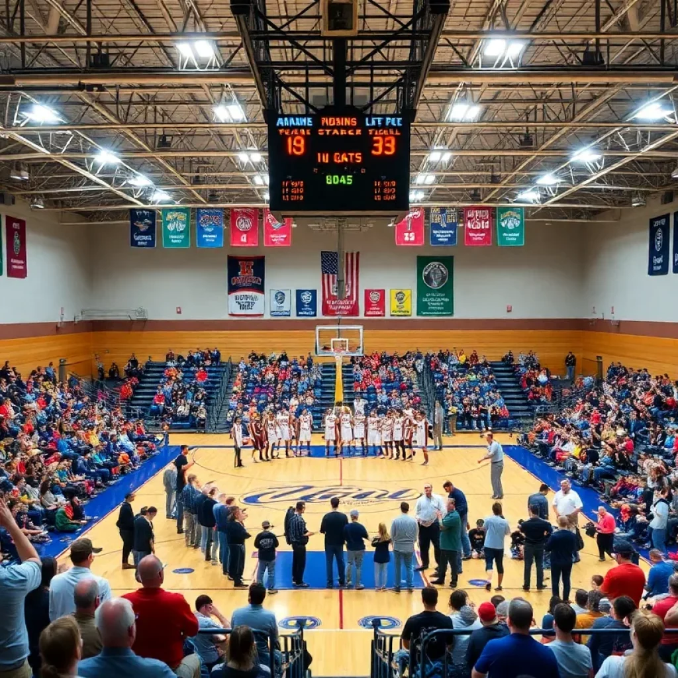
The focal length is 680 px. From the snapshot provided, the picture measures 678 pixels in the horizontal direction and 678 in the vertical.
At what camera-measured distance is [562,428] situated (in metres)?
23.3

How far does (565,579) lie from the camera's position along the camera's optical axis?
10289 millimetres

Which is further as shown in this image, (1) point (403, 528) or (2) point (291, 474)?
(2) point (291, 474)

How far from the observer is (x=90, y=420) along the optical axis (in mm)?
22969

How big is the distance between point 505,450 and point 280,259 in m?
15.6

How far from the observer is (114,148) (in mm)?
23062

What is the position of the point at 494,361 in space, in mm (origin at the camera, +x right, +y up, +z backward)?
(7839, -1120, -34469)

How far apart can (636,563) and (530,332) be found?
27.6m

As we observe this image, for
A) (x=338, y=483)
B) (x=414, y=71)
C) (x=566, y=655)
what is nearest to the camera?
(x=566, y=655)

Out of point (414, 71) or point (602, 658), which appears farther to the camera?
point (414, 71)

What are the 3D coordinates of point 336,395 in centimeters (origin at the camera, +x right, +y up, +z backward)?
(-10, -233, -2812)

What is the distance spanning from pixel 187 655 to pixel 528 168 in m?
25.7

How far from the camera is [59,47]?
1555 centimetres

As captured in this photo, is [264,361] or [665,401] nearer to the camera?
[665,401]

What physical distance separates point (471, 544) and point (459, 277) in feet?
76.5

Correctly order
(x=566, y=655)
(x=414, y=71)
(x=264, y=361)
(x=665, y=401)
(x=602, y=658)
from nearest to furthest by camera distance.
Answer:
(x=566, y=655)
(x=602, y=658)
(x=414, y=71)
(x=665, y=401)
(x=264, y=361)

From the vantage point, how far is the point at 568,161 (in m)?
21.4

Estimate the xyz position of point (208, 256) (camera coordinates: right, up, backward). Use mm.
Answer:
(-6593, 4177, -34594)

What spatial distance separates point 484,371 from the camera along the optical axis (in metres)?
32.0

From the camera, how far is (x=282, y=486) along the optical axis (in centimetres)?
1850

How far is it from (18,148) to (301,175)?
56.9 feet

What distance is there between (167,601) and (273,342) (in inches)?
1178

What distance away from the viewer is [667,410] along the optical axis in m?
21.9
